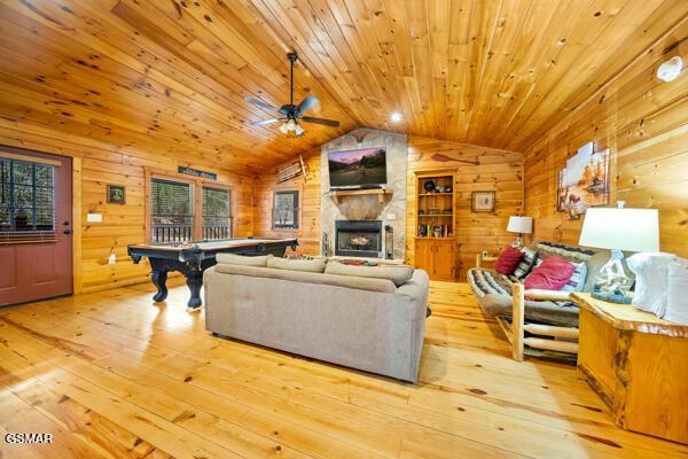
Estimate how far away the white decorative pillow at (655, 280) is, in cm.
152.3
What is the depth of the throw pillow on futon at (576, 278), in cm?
233.6
